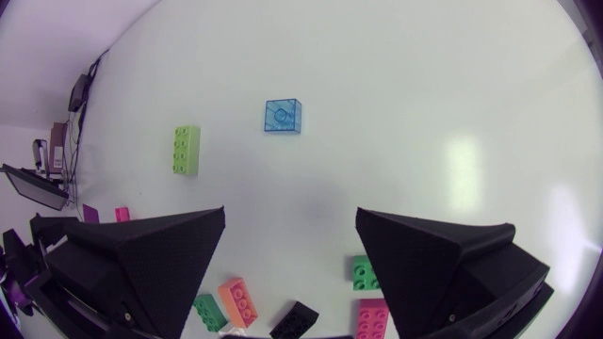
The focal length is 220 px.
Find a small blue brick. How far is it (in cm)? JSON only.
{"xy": [282, 115], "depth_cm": 20.2}
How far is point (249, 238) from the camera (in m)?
0.232
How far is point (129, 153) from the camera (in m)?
0.338
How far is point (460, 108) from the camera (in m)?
0.160
